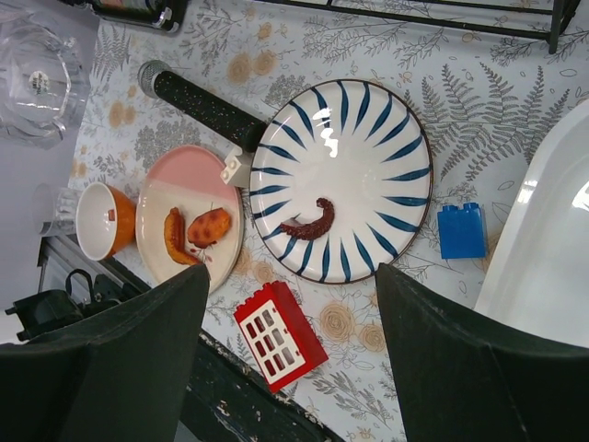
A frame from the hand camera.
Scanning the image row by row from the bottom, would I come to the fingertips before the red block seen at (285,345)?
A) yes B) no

B

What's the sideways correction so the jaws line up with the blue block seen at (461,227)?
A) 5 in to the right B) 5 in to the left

A

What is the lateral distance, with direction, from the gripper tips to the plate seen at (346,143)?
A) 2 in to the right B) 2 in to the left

A

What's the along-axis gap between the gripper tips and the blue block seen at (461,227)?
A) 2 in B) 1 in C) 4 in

C

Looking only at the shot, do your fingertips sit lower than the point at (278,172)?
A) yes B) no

A

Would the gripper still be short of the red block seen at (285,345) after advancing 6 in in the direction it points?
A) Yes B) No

B

